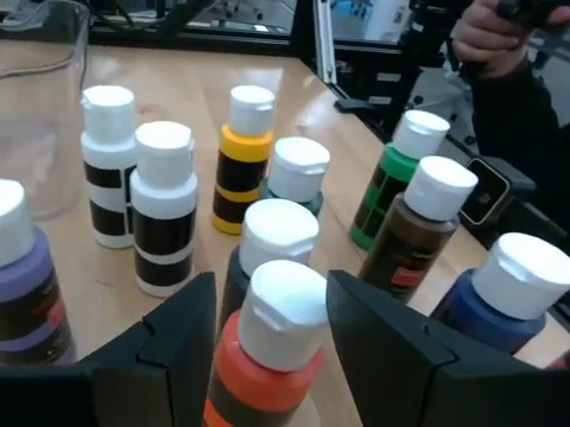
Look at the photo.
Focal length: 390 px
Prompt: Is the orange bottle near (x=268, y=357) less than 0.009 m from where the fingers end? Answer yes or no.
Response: no

